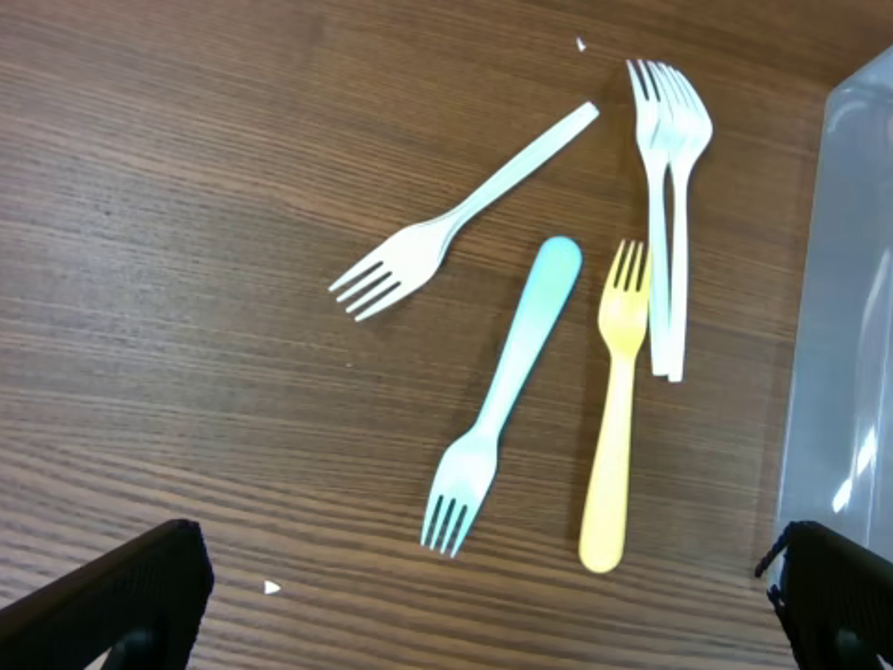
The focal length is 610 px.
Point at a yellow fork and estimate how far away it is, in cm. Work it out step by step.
Position in the image: (627, 287)
Endpoints: (600, 572), (629, 242)
Apparent span = √((629 − 600)² + (572 − 242)²) = 331 px
Real span ≈ 16.2 cm
Distance = focal length × real span / apparent span = 610 × 16.2 / 331 = 29.9 cm
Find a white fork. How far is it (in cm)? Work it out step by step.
Position in the image: (648, 103)
Endpoints: (643, 62), (668, 369)
Apparent span = √((668 − 643)² + (369 − 62)²) = 308 px
Real span ≈ 16.0 cm
Distance = focal length × real span / apparent span = 610 × 16.0 / 308 = 31.7 cm
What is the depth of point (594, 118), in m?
0.312
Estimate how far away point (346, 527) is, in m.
0.270
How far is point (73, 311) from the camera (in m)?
0.256
